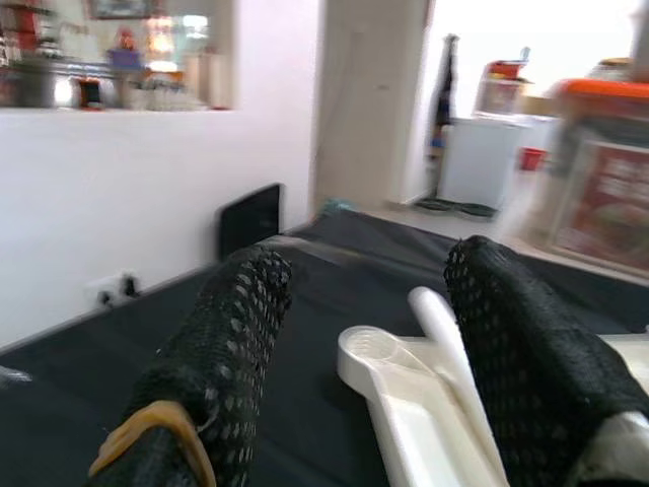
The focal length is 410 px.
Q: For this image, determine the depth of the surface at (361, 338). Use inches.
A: 17.4 in
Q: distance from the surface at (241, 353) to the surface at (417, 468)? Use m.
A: 0.292 m
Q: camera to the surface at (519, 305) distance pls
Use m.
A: 0.069 m
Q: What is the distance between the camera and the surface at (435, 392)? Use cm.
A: 38.2 cm
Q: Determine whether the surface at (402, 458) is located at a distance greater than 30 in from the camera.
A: no
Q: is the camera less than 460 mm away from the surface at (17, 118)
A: no
